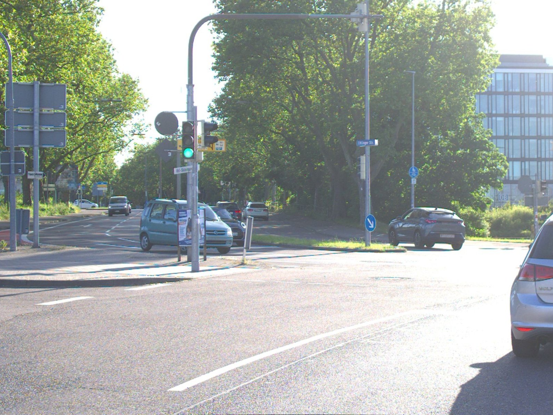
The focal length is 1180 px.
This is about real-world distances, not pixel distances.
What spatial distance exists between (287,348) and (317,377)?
1.86 metres

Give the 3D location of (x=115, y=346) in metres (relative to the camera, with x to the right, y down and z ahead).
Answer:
(-1.62, 1.39, 11.99)

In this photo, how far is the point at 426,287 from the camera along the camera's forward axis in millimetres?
20531

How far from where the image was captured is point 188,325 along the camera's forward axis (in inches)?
553

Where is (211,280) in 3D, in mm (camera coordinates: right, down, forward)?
(-1208, 1342, 21876)

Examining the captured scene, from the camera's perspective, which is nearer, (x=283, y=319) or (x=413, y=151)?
(x=283, y=319)

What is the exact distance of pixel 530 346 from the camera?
10.7m

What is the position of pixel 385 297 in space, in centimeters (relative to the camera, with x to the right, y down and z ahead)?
(168, 137, 1820)

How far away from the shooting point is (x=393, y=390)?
934 cm

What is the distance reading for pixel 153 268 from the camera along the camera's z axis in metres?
24.8

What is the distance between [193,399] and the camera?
875cm

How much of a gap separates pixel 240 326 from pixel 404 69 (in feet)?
170

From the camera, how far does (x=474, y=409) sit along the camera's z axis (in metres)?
8.54

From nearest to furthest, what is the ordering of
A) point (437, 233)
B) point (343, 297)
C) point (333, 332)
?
1. point (333, 332)
2. point (343, 297)
3. point (437, 233)

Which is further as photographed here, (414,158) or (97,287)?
(414,158)

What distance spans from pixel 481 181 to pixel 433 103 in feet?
17.8

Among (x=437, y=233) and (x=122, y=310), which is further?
(x=437, y=233)

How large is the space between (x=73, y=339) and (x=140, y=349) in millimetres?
1209

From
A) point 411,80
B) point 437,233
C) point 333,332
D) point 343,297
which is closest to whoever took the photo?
point 333,332

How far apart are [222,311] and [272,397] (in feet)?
23.6

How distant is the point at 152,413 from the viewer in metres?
8.20

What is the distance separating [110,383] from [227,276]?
1323 centimetres

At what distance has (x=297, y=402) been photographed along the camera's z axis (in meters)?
8.69
